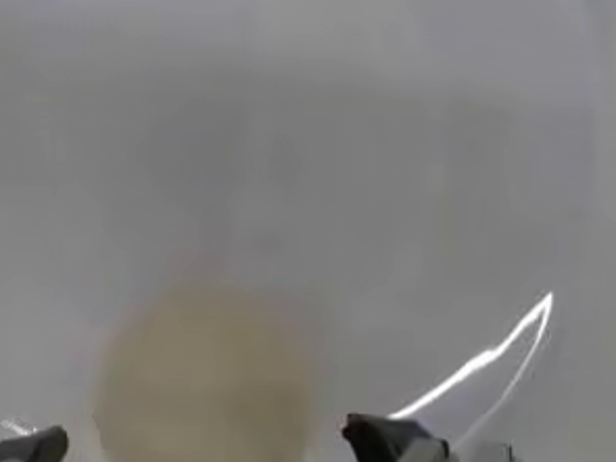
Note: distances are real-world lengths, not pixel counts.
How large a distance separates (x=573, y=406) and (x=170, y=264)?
19.1cm

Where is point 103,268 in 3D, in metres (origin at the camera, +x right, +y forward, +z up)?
(-0.079, 0.258, -0.014)

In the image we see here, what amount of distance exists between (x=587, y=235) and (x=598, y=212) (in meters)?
0.011

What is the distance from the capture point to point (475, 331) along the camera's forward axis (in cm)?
30.5

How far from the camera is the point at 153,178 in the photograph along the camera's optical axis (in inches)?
10.45

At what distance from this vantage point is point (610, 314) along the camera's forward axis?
333mm

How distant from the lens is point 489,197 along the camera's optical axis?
308 millimetres

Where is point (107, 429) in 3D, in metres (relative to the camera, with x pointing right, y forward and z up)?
(-0.077, 0.254, -0.076)

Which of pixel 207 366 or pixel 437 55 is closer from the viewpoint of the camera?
pixel 207 366

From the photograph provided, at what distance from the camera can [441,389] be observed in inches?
11.73

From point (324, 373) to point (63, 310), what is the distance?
0.350 feet

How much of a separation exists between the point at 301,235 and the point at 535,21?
0.430 feet

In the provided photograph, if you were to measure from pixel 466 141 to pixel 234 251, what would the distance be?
10.7cm

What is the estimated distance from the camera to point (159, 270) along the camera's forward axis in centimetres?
26.4

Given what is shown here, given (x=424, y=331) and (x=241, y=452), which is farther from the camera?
(x=424, y=331)

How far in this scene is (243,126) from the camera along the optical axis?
0.910ft

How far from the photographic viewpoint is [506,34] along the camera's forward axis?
0.308 metres

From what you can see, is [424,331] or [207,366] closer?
[207,366]

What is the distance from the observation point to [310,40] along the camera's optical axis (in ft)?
0.940

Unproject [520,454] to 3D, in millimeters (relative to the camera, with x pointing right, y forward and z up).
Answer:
(91, 320, -98)

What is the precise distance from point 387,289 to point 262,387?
65mm
